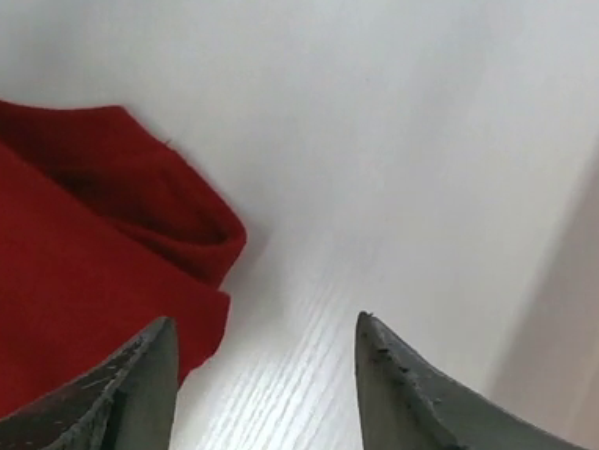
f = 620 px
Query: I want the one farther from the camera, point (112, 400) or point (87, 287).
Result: point (87, 287)
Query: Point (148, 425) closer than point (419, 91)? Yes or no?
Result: yes
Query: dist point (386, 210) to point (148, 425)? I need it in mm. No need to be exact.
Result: approx. 138 mm
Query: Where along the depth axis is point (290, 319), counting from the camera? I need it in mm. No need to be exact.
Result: approx. 222 mm
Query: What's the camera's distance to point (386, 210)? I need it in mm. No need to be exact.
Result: approx. 226 mm
